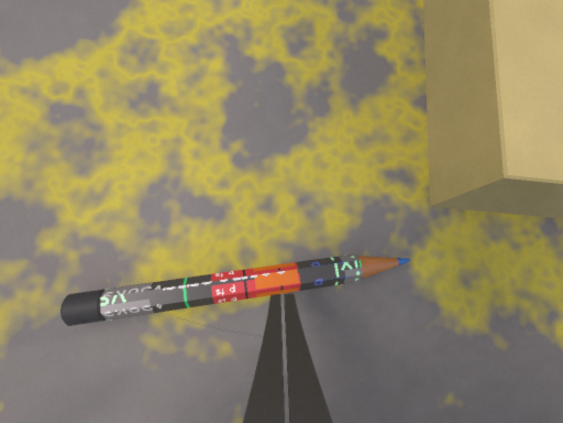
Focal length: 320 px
Find the distance between the pencil at (219, 288) and the camera. [centimeters]
Approx. 11.3 centimetres

At what distance from the camera does pixel (376, 121) appear in centimeters?
Approx. 14.5 centimetres

What is the distance between the camera and pixel (269, 72) in centimeters?
Approx. 14.4 centimetres

